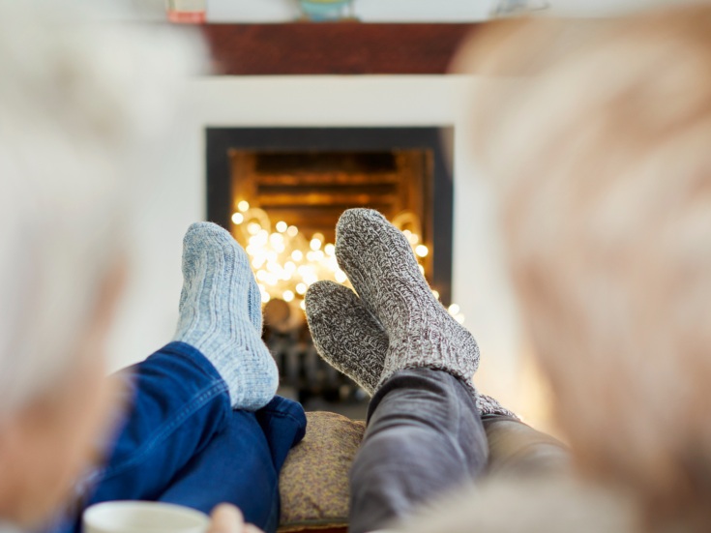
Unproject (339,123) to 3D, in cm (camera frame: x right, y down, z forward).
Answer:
(-5, -43, 230)

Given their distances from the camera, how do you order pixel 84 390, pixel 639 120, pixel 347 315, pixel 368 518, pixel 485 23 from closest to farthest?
1. pixel 639 120
2. pixel 84 390
3. pixel 368 518
4. pixel 347 315
5. pixel 485 23

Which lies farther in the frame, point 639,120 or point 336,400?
point 336,400

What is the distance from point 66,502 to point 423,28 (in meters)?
1.95

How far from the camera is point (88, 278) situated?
0.93ft

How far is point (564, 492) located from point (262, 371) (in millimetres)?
518

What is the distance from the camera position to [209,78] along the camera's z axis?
7.33 feet

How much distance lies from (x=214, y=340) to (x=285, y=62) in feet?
5.21

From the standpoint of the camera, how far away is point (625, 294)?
0.83 feet

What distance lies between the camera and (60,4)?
0.29 meters

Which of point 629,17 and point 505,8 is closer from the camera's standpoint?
point 629,17

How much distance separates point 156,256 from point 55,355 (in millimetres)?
2118

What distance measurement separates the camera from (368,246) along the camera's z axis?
3.96 feet

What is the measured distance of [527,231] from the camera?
0.86 ft

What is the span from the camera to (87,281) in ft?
0.93

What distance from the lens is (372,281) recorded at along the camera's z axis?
1.15m

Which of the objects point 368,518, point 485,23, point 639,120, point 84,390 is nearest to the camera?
point 639,120

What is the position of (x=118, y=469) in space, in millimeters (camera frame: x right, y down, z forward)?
(-156, 134, 494)

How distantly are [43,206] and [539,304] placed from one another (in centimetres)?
18

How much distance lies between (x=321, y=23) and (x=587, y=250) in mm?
1994

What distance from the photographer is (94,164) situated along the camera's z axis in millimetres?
280

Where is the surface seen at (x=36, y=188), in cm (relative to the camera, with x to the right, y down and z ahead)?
(-12, -3, 27)

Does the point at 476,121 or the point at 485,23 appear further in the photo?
the point at 485,23
